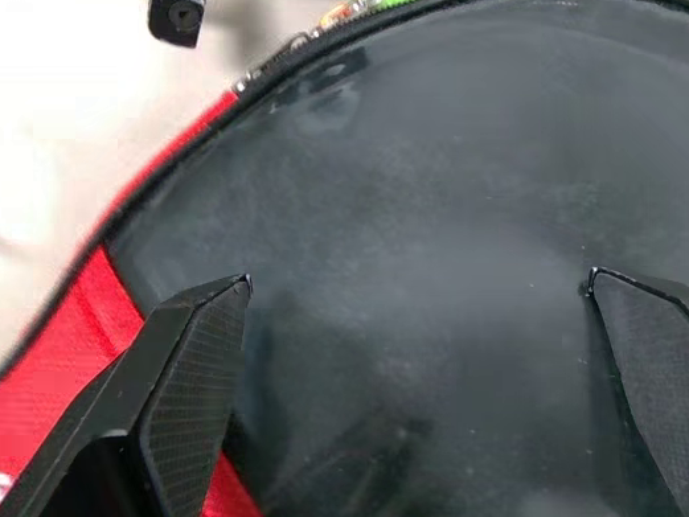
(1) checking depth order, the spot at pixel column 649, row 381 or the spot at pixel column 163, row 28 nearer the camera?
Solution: spot at pixel column 649, row 381
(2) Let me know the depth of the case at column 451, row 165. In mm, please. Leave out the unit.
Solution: 119
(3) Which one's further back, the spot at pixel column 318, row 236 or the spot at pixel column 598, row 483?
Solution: spot at pixel column 318, row 236
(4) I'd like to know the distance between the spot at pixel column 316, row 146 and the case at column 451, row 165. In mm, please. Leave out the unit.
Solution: 32
